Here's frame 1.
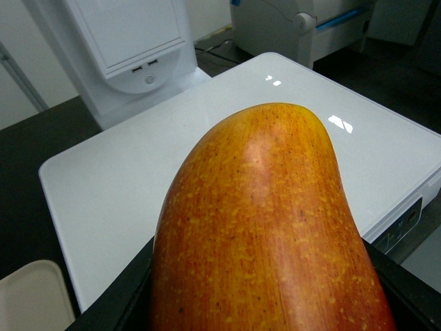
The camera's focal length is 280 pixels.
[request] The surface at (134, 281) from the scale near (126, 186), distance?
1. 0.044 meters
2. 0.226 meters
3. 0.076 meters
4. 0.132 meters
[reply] 2
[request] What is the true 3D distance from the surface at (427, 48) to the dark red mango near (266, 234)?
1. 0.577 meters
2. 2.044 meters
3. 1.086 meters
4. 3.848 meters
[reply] 1
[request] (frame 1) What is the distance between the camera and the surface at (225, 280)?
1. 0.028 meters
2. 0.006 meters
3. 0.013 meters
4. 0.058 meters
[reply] 4
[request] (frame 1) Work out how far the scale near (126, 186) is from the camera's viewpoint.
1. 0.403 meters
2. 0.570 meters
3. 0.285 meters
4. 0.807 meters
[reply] 3
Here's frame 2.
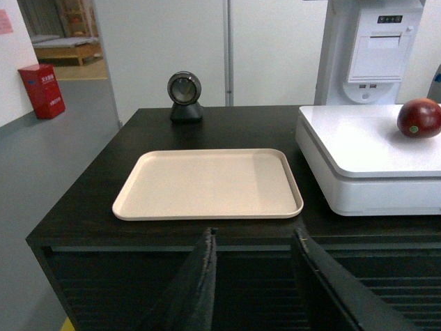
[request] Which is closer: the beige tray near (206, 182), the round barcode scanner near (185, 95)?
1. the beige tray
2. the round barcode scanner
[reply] 1
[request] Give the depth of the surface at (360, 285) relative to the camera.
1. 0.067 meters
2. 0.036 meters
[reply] 1
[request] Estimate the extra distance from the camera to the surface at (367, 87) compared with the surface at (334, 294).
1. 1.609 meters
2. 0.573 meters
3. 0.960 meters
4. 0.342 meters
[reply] 2
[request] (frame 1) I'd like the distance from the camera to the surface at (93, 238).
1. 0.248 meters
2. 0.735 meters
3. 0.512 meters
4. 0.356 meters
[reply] 1
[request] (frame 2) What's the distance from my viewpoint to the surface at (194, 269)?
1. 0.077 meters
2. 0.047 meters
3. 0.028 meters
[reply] 1
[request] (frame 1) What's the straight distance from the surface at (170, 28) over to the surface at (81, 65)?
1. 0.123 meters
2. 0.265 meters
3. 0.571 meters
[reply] 1
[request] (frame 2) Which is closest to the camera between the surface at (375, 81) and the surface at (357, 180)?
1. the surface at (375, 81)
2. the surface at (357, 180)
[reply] 2
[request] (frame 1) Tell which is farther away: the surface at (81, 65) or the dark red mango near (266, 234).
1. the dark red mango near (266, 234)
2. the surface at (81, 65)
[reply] 2
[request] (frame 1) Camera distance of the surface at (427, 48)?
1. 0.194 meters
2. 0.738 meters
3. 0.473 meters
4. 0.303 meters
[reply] 3
